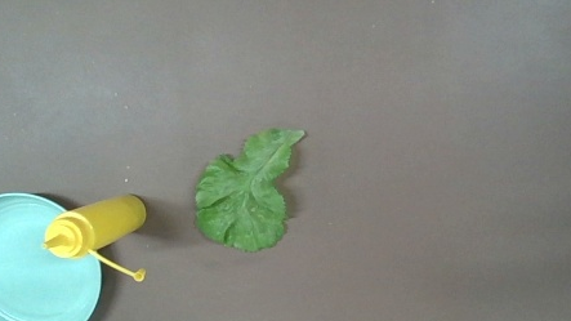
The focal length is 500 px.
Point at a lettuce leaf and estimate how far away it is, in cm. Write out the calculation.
Location: (244, 195)
Endpoints: (233, 247), (255, 134)
Size in the image = √((255 − 233)² + (247 − 134)²) = 115 px
True size ≈ 14.0 cm
Distance = focal length × true size ÷ size in the image = 500 × 14.0 ÷ 115 = 60.9 cm
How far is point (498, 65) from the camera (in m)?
0.58
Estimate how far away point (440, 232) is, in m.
0.60
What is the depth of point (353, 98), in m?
0.59
